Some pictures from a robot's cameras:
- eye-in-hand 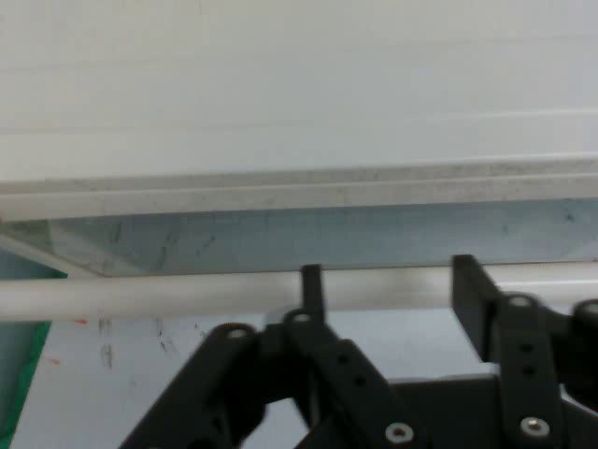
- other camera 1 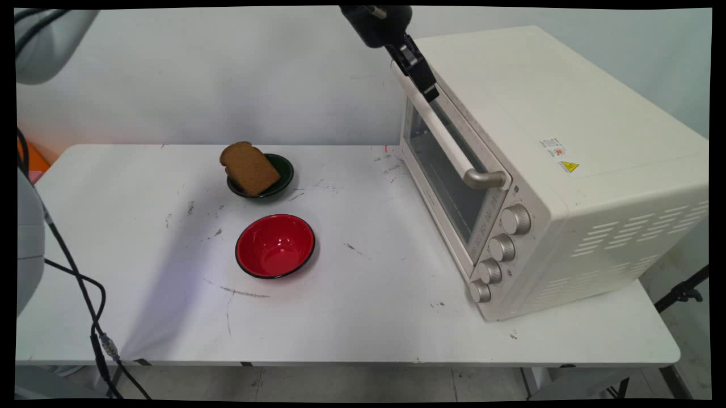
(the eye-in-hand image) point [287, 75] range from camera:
9 inches.
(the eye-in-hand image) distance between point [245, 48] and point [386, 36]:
2 inches.
